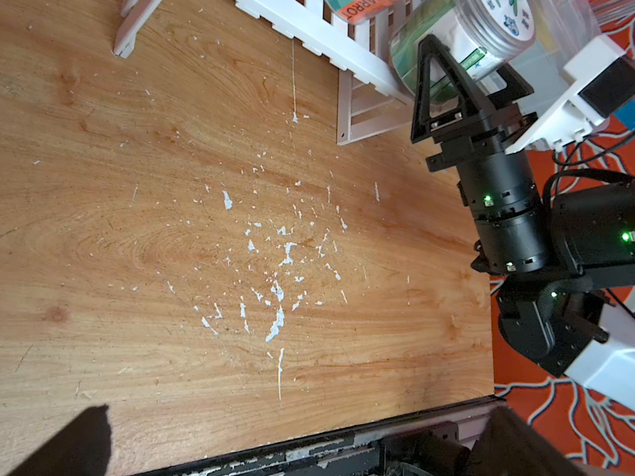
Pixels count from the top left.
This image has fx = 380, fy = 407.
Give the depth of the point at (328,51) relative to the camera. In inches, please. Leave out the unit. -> 11.7
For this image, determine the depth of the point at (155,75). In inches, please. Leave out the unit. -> 13.1
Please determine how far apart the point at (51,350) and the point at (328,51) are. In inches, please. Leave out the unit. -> 11.9
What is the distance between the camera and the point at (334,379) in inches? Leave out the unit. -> 18.7
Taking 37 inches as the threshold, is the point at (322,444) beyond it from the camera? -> no
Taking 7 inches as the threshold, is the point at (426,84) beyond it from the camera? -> yes
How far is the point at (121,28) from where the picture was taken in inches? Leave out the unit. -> 11.8
